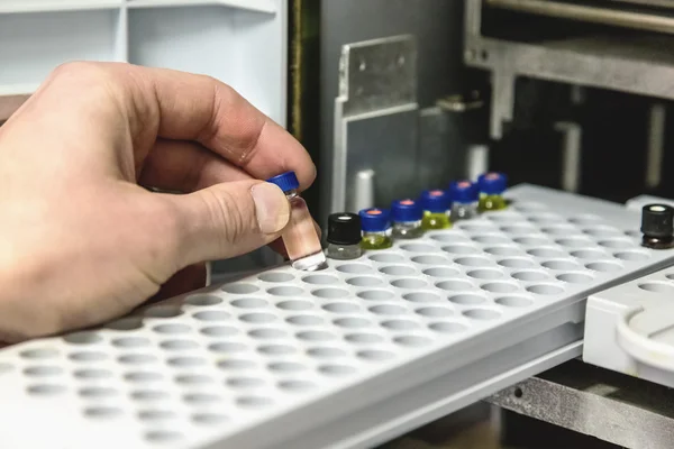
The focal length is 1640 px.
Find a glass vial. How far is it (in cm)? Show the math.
Location: (299, 228)
Endpoints: (284, 173), (311, 271)
Size in pixels = √((311 − 284)² + (271 − 173)²) = 102 px
Physical size ≈ 3.4 cm
Depth = focal length × physical size ÷ size in pixels = 1640 × 3.4 ÷ 102 = 54.7 cm
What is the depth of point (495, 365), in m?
0.509
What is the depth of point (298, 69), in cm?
59.5
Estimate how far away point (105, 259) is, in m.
0.488
